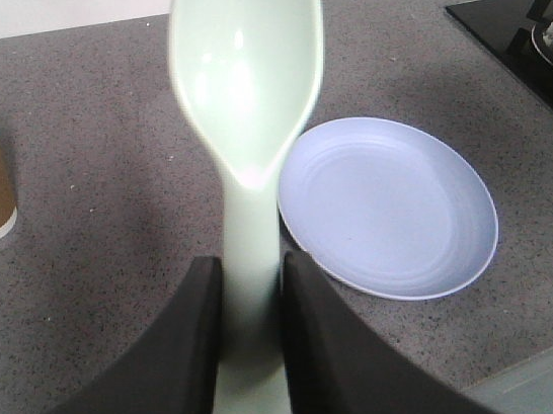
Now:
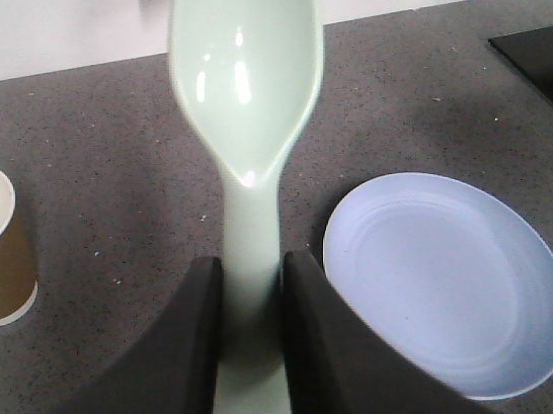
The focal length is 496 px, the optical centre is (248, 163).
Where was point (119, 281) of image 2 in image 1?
[91, 209]
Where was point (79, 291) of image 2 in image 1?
[55, 217]
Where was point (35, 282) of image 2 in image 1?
[14, 208]
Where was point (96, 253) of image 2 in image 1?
[72, 187]
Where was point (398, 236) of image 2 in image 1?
[347, 172]
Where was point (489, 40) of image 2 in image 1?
[446, 8]
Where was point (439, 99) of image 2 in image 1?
[395, 59]
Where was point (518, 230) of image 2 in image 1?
[455, 166]
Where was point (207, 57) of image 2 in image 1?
moved
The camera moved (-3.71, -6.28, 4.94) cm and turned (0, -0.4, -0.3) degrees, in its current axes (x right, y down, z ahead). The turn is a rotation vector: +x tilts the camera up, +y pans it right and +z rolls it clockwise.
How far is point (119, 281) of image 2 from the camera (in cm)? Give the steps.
Same point in image 1: (91, 209)
Lens distortion: small
Without the rotation = (91, 209) rotated by (0, 0.4, 0.3) degrees = (95, 208)
Disparity in y = 208 - 281 = -73 px
Pixels from centre = 208 - 163 = 45 px
Depth = (focal length × move down - pixels from centre × move ahead) / disparity = (496 × (-6.28) - 45 × 4.94) / (-73) = (-3114.88 - 222.3) / (-73) = -3337.18 / (-73) = 45.7 cm
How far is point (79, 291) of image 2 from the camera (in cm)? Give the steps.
Same point in image 1: (55, 217)
Lens distortion: small
Without the rotation = (55, 217) rotated by (0, 0.4, 0.3) degrees = (59, 216)
Disparity in y = 216 - 291 = -75 px
Pixels from centre = 216 - 163 = 53 px
Depth = (focal length × move down - pixels from centre × move ahead) / disparity = (496 × (-6.28) - 53 × 4.94) / (-75) = (-3114.88 - 261.82) / (-75) = -3376.7 / (-75) = 45.0 cm
